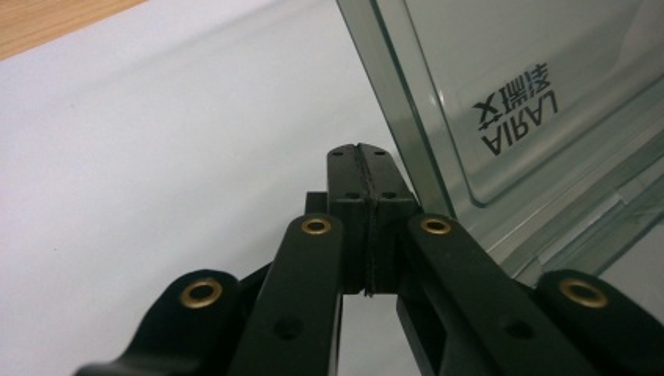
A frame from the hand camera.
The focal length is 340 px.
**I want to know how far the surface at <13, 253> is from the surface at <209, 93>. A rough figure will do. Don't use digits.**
eleven centimetres

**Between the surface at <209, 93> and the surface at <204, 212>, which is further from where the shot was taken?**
the surface at <209, 93>

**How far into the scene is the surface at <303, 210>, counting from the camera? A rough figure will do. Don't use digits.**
fifteen centimetres

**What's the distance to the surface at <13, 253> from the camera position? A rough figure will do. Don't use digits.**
fourteen centimetres

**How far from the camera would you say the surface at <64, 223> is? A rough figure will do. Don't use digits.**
fourteen centimetres

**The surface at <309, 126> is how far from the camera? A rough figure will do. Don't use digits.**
seventeen centimetres

